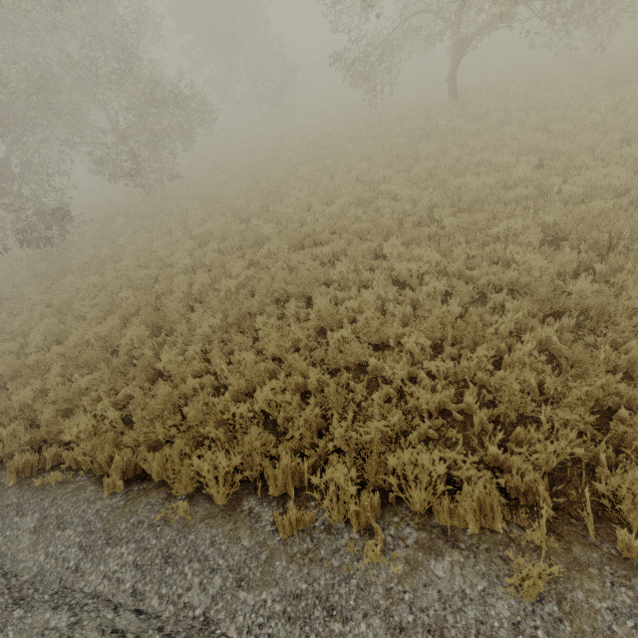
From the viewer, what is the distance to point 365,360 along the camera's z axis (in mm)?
5598

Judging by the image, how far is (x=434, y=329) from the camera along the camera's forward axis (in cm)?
542

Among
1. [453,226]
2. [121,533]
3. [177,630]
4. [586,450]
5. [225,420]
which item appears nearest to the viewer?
[177,630]

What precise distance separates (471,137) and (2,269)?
22.5m

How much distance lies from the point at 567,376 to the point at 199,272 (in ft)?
27.6

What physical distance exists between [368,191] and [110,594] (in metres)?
10.3

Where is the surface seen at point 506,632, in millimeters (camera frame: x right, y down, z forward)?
(1481, 2470, 2514)

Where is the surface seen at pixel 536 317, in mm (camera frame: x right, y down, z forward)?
(3289, -23, 4816)

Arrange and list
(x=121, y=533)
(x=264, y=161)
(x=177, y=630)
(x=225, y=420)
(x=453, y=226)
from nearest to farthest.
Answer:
(x=177, y=630)
(x=121, y=533)
(x=225, y=420)
(x=453, y=226)
(x=264, y=161)

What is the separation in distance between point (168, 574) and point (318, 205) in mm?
9668

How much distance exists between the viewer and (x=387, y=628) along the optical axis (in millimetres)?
2730

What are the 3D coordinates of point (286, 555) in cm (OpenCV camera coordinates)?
(-34, 249, 335)

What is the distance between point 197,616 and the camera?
10.5 feet

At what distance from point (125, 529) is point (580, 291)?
25.1 ft

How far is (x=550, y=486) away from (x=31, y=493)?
7313 mm

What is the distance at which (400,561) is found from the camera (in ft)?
10.0

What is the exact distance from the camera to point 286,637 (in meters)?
2.88

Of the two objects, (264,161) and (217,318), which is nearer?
(217,318)

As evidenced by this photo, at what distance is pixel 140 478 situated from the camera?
5.03 m

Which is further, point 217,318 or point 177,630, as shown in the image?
point 217,318

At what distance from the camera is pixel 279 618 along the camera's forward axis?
2992 mm

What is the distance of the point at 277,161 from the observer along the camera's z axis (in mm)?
16984

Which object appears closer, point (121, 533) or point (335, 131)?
point (121, 533)
